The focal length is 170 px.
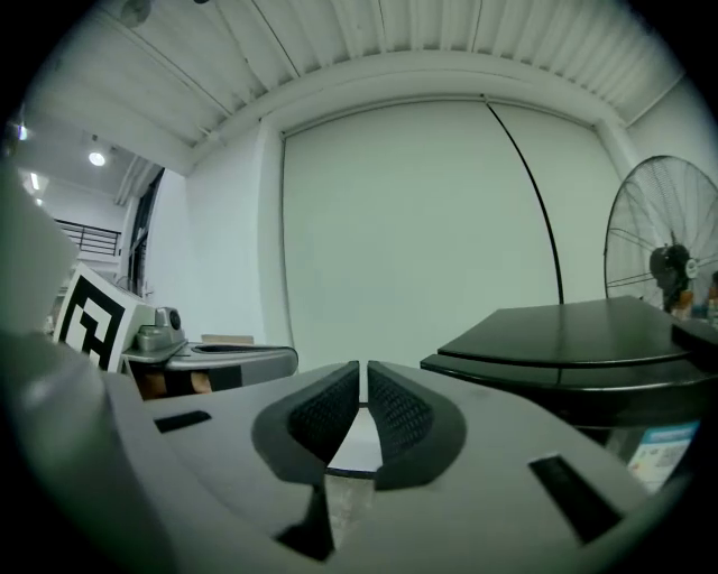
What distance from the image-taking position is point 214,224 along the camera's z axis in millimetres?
996

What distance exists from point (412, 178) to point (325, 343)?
114.0 cm

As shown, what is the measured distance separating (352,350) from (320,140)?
1.516m

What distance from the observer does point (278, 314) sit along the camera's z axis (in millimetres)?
963

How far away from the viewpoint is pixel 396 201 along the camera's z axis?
0.936 m

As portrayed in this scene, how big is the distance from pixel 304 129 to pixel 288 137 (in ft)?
0.505

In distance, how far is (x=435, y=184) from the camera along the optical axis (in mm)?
892

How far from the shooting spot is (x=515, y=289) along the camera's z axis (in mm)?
782

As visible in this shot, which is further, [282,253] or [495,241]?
[282,253]

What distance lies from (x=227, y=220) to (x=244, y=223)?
207 millimetres

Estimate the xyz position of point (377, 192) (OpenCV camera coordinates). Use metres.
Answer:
(0.098, -0.539, 0.962)

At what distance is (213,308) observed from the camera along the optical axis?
37.06 inches

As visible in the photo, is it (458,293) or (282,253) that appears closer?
(458,293)

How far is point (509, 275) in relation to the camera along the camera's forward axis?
791 millimetres

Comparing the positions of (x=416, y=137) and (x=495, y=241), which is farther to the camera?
(x=416, y=137)

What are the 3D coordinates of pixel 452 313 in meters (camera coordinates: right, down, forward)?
(0.499, 0.178, 0.855)

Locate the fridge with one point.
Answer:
(572, 336)

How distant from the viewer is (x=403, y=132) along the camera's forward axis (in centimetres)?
94.0
